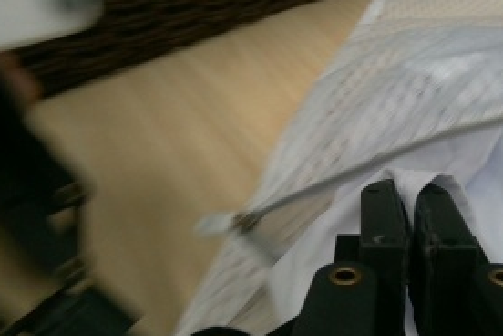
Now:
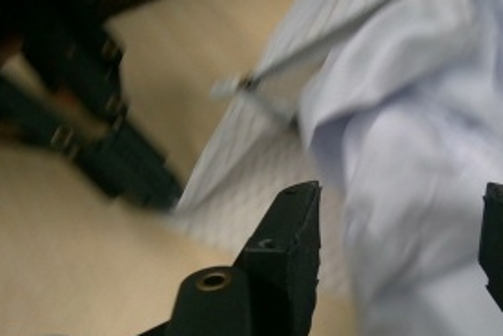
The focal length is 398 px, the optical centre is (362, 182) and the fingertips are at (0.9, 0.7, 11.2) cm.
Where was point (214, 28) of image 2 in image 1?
[204, 105]
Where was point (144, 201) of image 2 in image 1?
out of view
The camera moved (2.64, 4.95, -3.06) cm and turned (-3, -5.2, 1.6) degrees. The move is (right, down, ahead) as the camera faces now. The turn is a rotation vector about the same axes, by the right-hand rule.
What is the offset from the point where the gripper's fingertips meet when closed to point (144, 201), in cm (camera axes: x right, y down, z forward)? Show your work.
In image 1: out of view, so can't triangulate
Depth ≈ 16.3 cm
Right of the camera = (x − centre x) × depth / focal length = (144 − 362) × 16.3 / 398 = -8.9 cm
Down from the camera = (y − centre y) × depth / focal length = (201 − 182) × 16.3 / 398 = 0.8 cm
Offset = (right, down, depth) − fingertips = (-8.9, 0.8, 16.3) − (0.9, 0.7, 11.2) = (-9.8, 0.1, 5.1) cm
Between the fingers? no
